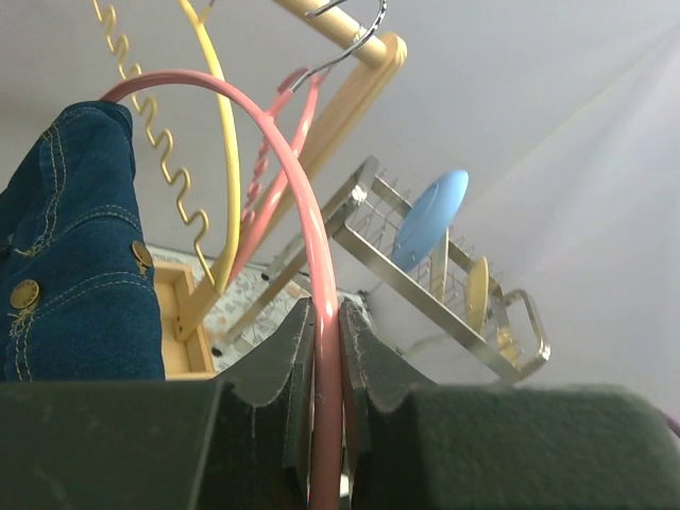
Q: How far is point (72, 37) from me, looking through this camera? Answer in inches.
A: 22 inches
Q: I need to know which of point (87, 304) and point (430, 271) is farther from the camera.
A: point (430, 271)
Q: Checking: how far is point (653, 45) from my camera right now? Answer in inches.
A: 33 inches
Q: Which is more close to camera, point (203, 60) or point (347, 353)?
A: point (347, 353)
Q: Would you say point (202, 140) lies more than 70 inches from where the camera is? True or false?
A: false
